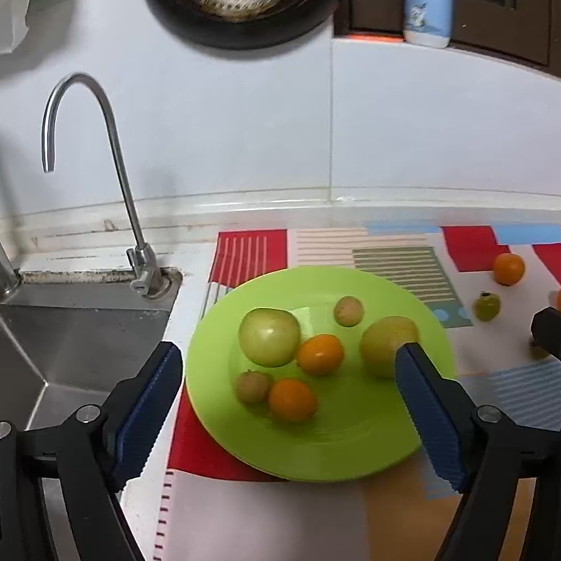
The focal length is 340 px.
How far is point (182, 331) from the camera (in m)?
0.31
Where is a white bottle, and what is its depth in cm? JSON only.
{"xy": [433, 28], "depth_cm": 30.2}
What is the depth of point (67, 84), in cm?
18.1
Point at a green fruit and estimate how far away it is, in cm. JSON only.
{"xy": [269, 334], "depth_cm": 25.0}
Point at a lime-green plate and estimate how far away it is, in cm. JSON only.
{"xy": [360, 431], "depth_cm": 21.6}
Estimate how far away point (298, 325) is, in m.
0.26
